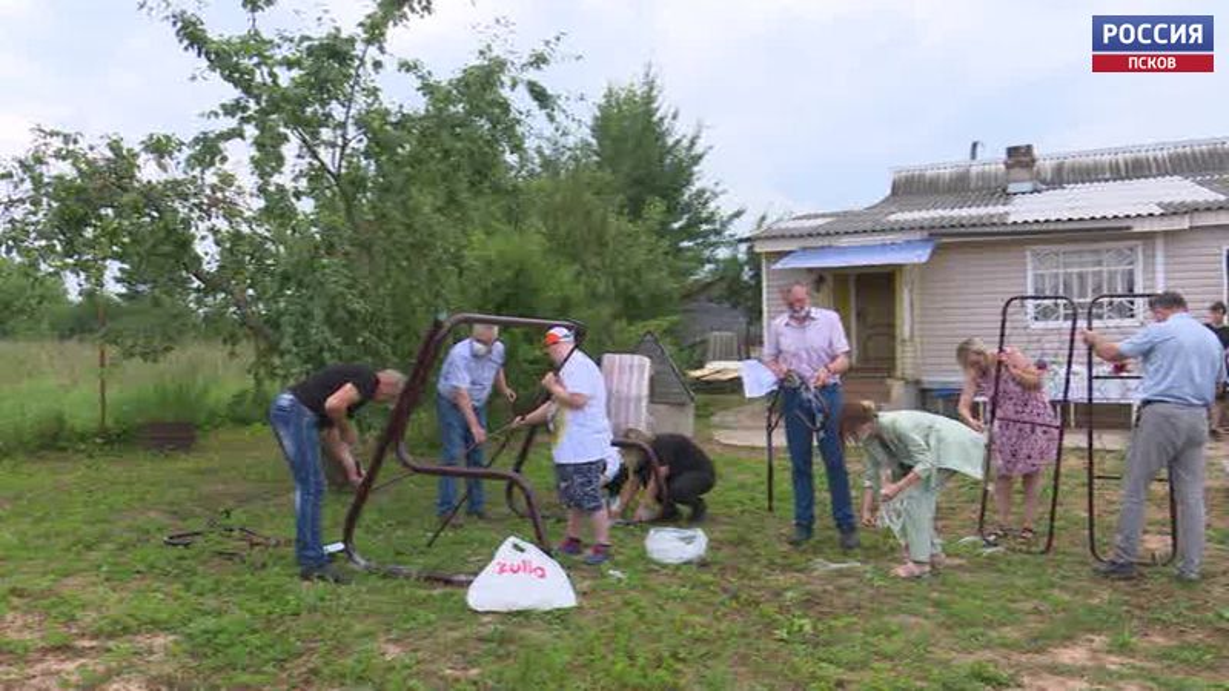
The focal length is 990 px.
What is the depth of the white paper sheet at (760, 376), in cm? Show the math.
Edge pixels: (757, 359), (757, 398)
Actual size ≈ 27.5 cm
Size in pixels = 398 - 359 = 39 px
Distance from the camera = focal length * actual size / size in pixels = 990 * 27.5 / 39 = 698.1 cm
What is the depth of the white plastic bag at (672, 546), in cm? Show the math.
Edge pixels: (644, 544), (708, 547)
Actual size ≈ 37.8 cm
Size in pixels = sqrt((708 - 644)^2 + (547 - 544)^2) = 64 px
Distance from the camera = focal length * actual size / size in pixels = 990 * 37.8 / 64 = 584.7 cm
